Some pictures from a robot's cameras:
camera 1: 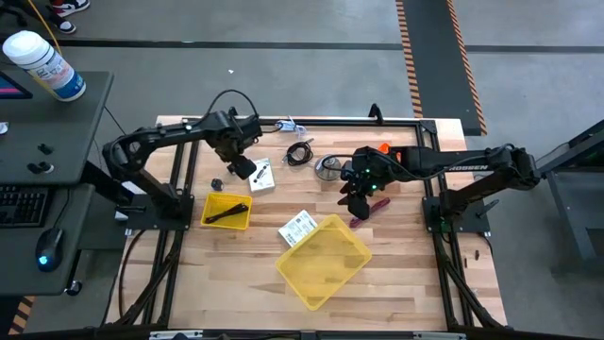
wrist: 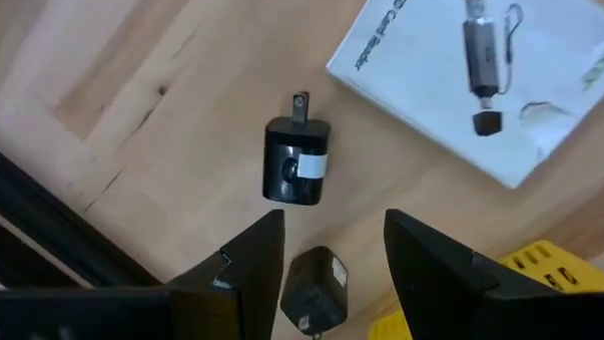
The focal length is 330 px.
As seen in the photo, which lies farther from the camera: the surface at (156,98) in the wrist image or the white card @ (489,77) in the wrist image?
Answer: For the surface at (156,98) in the wrist image versus the white card @ (489,77) in the wrist image, the deeper object is the surface at (156,98) in the wrist image.
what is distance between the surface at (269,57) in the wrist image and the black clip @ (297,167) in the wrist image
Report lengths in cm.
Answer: The 3D distance between the surface at (269,57) in the wrist image and the black clip @ (297,167) in the wrist image comes to 6.4 centimetres.
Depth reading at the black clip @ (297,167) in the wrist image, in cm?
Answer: The distance from the camera to the black clip @ (297,167) in the wrist image comes out to 16.0 centimetres.
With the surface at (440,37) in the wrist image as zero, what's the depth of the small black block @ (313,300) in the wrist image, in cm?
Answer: Behind the surface at (440,37) in the wrist image, at a greater camera distance, sits the small black block @ (313,300) in the wrist image, by 3.5 centimetres.
